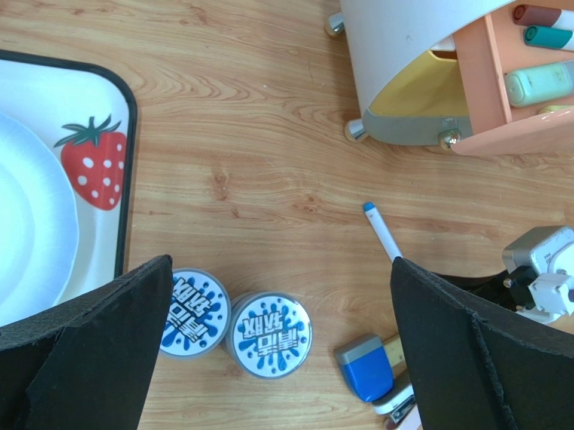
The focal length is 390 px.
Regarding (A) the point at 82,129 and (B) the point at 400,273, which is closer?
(B) the point at 400,273

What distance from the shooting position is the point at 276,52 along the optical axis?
1.368ft

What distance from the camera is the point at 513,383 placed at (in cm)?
7.0

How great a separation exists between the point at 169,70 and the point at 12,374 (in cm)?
36.5

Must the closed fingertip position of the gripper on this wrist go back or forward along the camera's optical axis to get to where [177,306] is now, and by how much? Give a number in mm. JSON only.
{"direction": "forward", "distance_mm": 123}

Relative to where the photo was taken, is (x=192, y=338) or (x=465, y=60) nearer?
(x=465, y=60)

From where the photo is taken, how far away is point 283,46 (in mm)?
421

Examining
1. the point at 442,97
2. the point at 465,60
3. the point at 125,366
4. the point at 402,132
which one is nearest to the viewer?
the point at 125,366

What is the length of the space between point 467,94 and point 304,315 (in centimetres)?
19.0

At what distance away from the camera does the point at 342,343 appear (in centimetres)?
37.5

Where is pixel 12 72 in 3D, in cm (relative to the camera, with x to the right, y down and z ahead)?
(-23.6, -12.2, 32.8)

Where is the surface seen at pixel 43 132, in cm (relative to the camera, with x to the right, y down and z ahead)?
(-20.9, -7.1, 32.9)

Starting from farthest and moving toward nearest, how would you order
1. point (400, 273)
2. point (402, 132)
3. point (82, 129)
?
1. point (402, 132)
2. point (82, 129)
3. point (400, 273)

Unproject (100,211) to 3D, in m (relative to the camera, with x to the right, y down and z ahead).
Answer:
(-0.160, -0.003, 0.330)

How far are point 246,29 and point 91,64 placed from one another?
0.160m

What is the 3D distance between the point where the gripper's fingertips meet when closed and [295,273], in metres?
0.228

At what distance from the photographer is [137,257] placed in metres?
0.336

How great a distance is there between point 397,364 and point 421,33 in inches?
11.64

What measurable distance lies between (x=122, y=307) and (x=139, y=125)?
0.294 m

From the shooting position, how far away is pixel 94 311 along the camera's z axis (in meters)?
0.089

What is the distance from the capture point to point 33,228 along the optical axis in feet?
0.940

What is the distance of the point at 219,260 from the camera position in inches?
14.01

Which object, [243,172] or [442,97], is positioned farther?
[243,172]

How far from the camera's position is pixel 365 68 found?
325 millimetres

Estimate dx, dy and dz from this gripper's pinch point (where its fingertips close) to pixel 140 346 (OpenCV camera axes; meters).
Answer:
(-0.042, 0.019, -0.035)

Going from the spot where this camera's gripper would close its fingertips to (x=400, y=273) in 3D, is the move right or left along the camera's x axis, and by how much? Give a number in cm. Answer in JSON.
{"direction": "right", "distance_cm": 4.2}

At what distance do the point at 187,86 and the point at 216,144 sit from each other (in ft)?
0.212
